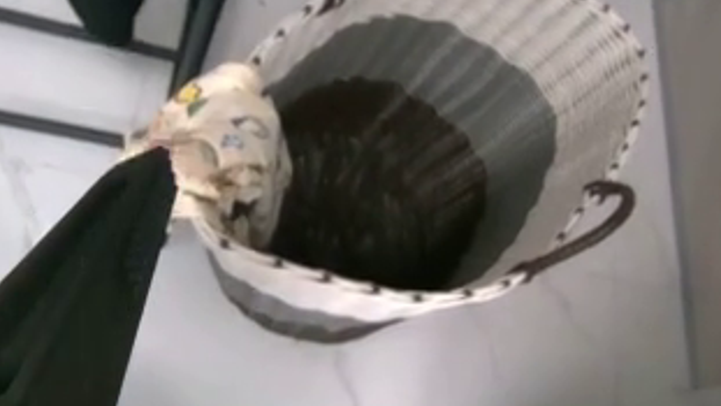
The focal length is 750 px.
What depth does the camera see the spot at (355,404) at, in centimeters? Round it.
103 cm.
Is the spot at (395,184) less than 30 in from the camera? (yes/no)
No.
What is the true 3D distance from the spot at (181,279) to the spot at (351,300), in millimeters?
414 mm.
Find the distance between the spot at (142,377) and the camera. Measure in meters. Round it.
0.94 m.
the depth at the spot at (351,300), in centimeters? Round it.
63 cm.
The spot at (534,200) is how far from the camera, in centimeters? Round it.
87 cm.
